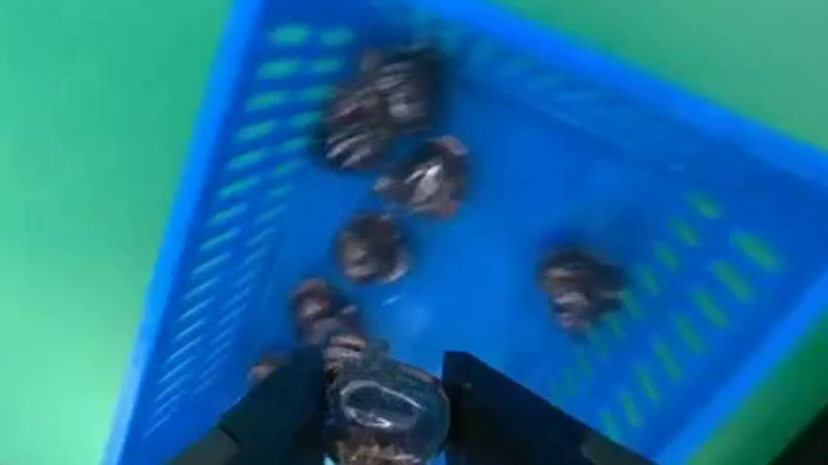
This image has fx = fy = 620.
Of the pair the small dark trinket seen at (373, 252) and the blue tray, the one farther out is the small dark trinket.
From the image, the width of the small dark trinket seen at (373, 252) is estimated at 2.1 cm.
